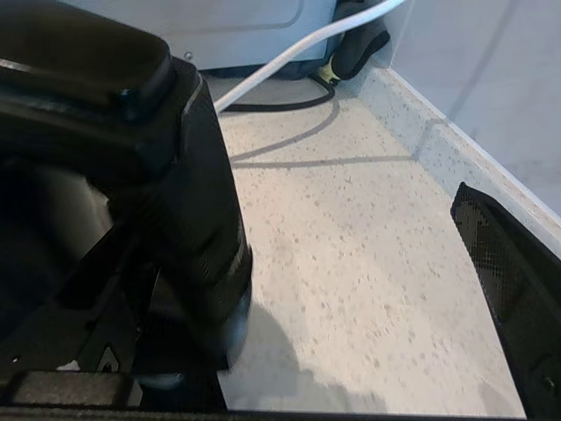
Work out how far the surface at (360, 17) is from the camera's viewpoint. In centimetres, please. 27.2 centimetres
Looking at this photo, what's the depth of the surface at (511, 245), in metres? 0.090 metres
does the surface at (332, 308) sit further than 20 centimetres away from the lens Yes
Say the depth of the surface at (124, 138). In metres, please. 0.063 metres
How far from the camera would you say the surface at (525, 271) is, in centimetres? 8.2 centimetres
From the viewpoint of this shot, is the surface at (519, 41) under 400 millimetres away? Yes
